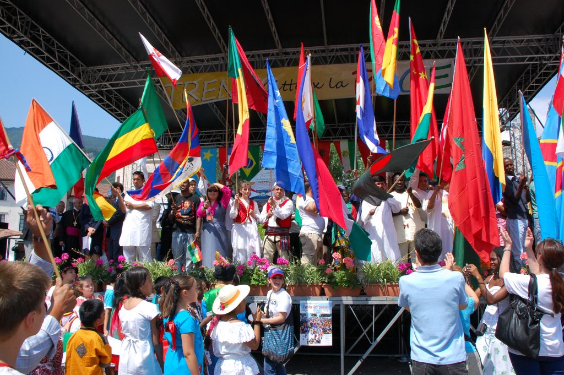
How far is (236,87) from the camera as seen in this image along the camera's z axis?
8.09 m

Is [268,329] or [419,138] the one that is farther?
[419,138]

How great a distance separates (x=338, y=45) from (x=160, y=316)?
33.4ft

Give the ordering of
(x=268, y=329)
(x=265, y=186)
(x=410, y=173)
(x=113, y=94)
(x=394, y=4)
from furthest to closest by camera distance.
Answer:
(x=265, y=186) > (x=113, y=94) > (x=394, y=4) > (x=410, y=173) > (x=268, y=329)

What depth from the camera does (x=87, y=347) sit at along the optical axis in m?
3.62

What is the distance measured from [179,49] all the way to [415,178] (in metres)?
8.19

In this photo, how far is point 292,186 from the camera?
6.19 m

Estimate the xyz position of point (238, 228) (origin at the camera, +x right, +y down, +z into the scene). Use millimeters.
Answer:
(-651, 614, 7285)

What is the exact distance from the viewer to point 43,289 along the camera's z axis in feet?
6.05

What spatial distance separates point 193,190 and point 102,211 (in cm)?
158

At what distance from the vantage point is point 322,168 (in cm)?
630

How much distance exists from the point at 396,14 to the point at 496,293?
5.15 meters

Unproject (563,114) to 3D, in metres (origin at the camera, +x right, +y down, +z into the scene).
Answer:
(3.64, -0.94, 6.26)

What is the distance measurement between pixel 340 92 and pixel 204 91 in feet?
11.8

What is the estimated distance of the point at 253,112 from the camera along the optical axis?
55.0 ft

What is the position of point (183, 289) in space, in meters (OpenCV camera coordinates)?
(-0.80, 0.83, 3.90)

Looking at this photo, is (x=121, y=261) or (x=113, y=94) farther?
(x=113, y=94)

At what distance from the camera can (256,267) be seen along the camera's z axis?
6.33m

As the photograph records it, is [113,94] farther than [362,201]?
Yes

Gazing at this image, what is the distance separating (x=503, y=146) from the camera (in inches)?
731

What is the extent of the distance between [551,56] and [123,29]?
10737 mm

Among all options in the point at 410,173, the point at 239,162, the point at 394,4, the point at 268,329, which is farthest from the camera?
the point at 394,4

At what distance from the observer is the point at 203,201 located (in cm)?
754
